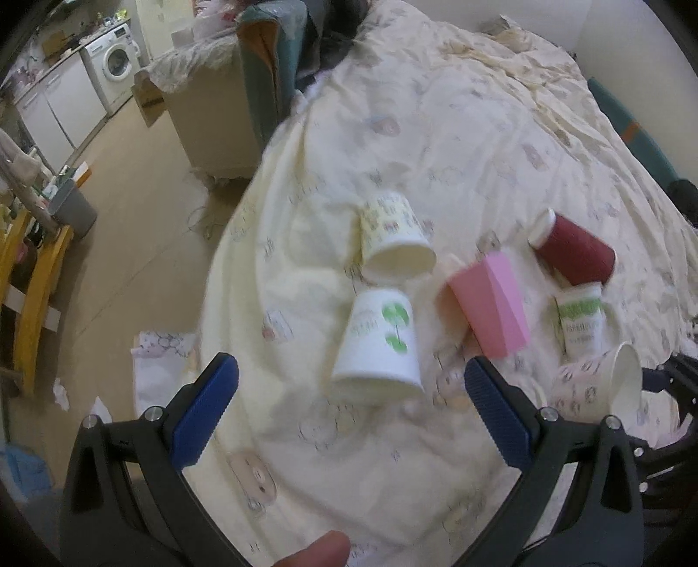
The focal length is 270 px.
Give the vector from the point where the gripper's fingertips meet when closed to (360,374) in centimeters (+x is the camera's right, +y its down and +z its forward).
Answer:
(0.7, 2.6, 3.5)

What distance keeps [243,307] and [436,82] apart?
57.7cm

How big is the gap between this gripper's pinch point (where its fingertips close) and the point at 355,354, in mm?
51

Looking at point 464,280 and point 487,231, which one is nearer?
point 464,280

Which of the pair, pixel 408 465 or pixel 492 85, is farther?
pixel 492 85

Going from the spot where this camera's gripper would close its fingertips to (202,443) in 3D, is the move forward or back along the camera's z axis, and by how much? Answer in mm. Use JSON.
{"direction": "back", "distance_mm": 62}

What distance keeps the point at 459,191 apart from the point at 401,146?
9.9 centimetres

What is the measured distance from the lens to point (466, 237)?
0.993 feet

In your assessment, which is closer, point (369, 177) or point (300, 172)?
point (300, 172)

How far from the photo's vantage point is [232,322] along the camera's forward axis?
0.216 metres

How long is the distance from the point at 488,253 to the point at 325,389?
0.800 feet

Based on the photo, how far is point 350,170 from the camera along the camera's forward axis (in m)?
0.277

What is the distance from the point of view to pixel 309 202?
0.253 meters

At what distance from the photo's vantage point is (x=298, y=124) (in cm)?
29.2

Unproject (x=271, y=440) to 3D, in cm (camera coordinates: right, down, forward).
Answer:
(-5.9, 11.8, 16.6)

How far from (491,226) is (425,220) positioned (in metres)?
0.097

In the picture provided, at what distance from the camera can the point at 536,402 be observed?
0.738 feet

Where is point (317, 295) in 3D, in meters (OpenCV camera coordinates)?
(-0.029, 0.014, 0.235)

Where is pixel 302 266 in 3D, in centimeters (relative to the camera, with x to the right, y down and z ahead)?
(-4.3, -1.2, 24.2)

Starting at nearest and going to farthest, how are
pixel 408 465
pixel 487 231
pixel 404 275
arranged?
pixel 408 465 < pixel 404 275 < pixel 487 231

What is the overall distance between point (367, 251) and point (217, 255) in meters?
0.171

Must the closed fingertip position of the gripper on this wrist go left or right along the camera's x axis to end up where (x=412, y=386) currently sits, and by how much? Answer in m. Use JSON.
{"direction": "right", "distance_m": 0.044}

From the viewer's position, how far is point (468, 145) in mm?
381

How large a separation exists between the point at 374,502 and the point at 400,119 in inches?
17.67

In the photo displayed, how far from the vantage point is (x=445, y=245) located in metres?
0.296

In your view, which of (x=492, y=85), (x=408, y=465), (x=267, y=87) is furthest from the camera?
(x=492, y=85)

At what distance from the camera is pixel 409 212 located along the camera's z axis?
0.788 feet
